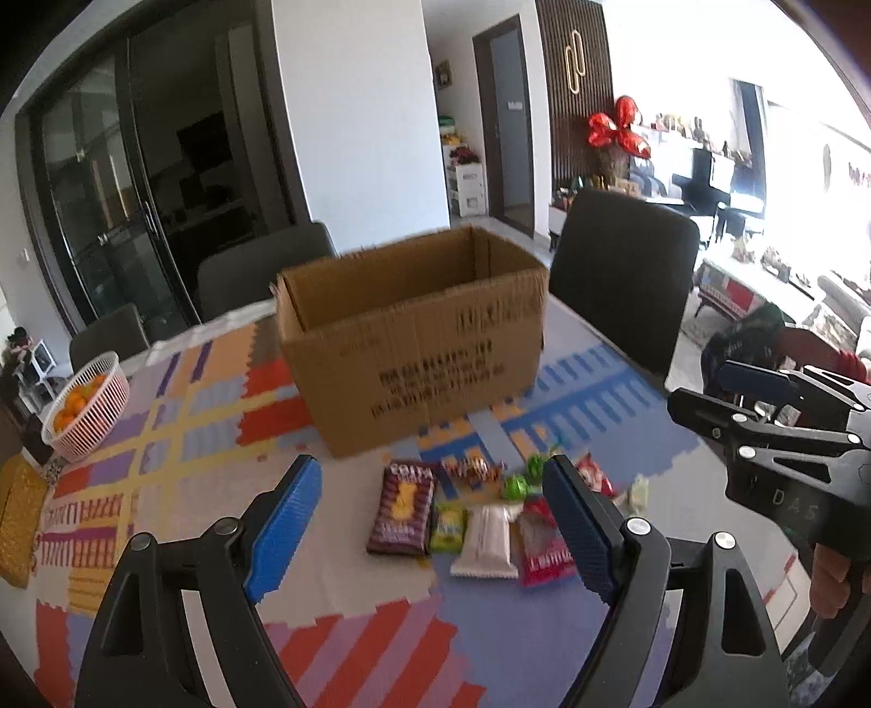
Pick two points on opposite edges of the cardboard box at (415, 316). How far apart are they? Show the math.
Actual span ≈ 20.4 cm
Opposite edges: (394, 241), (445, 422)
Span in pixels = √((445 - 394)² + (422 - 241)²) = 188 px
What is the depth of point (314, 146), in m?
1.042
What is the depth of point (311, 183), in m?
1.134
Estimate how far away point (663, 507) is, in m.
0.231
